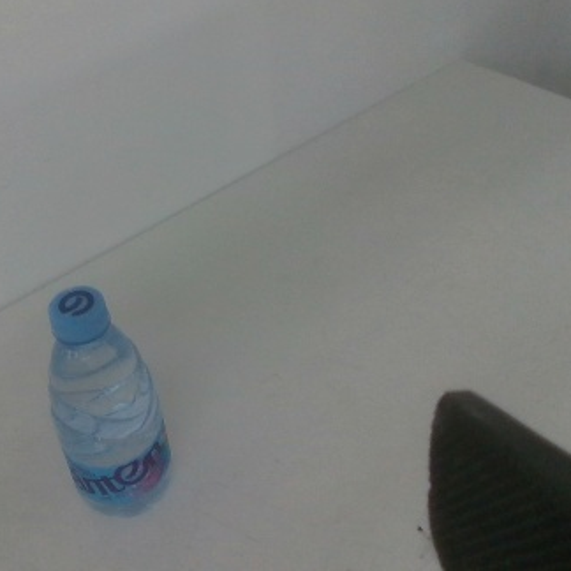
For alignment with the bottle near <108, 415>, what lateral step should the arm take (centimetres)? 3.3 centimetres to the left, more or less.
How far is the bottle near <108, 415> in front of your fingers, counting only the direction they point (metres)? Looks like 0.283 metres.
